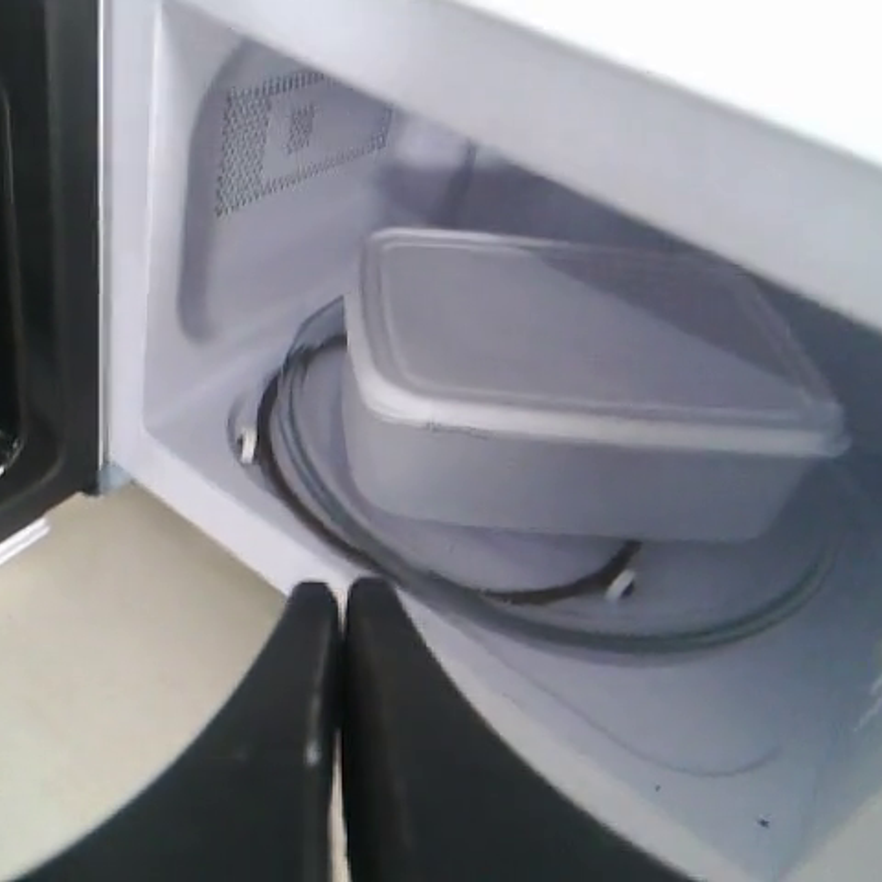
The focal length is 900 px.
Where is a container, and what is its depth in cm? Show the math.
Location: (542, 386)
Edge pixels: (345, 367), (843, 414)
Size in pixels = sqrt((843 - 345)**2 + (414 - 367)**2) = 500 px
True size ~ 18.5 cm
Distance = focal length * true size / size in pixels = 900 * 18.5 / 500 = 33.3 cm
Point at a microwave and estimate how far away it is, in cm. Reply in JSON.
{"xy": [65, 221], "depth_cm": 30.3}
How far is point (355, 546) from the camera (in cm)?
34.9
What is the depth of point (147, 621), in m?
0.371
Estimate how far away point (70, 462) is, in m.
0.373
